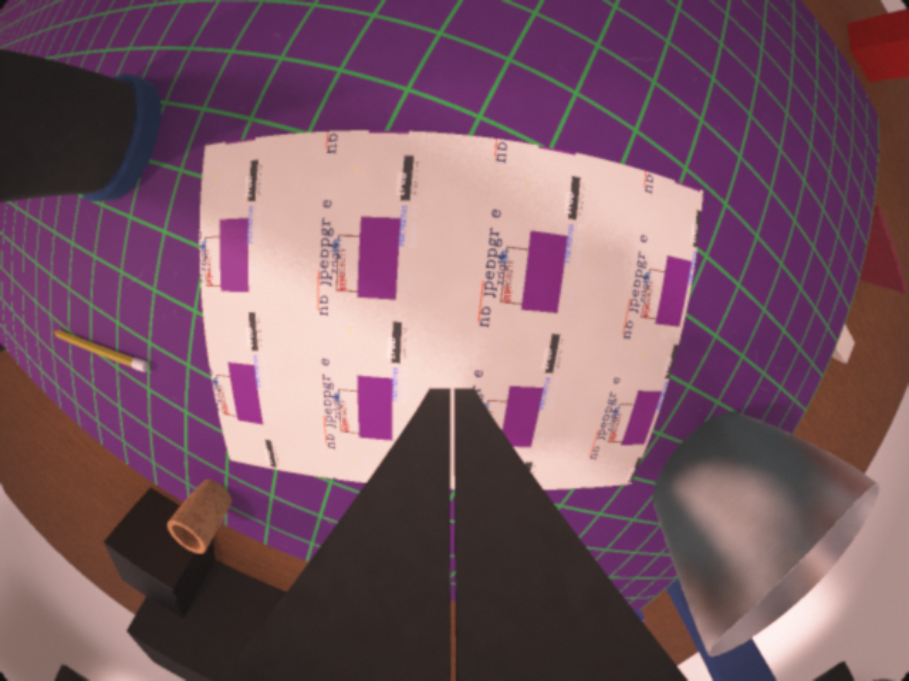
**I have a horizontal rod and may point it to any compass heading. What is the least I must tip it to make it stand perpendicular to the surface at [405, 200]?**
90°

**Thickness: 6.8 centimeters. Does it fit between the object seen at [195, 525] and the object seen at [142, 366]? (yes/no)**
Yes

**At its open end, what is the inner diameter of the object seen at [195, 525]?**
2.5 centimeters

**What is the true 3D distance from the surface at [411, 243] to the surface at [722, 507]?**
23.3 centimeters

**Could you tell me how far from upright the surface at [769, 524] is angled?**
6°

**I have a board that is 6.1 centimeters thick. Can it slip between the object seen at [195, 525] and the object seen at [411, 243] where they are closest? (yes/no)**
No

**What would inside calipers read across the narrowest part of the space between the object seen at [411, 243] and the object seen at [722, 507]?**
2.4 centimeters

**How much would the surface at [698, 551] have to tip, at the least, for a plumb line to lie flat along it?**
8°

